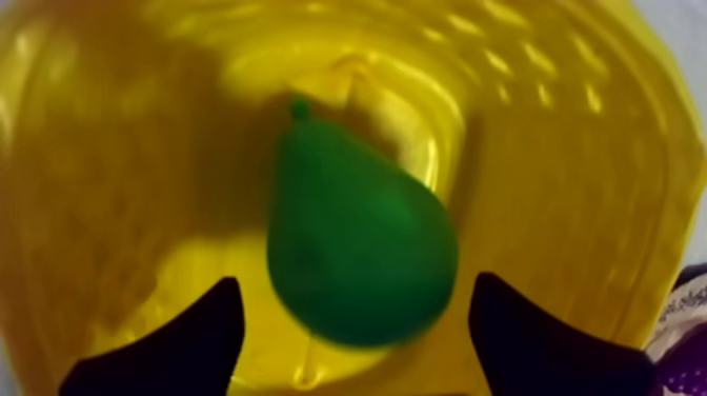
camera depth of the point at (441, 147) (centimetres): 18.7
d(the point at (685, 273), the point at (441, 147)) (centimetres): 25.7
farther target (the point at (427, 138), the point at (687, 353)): point at (687, 353)
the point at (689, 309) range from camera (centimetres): 25.6
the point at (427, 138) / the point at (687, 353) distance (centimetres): 34.5
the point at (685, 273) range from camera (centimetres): 25.0
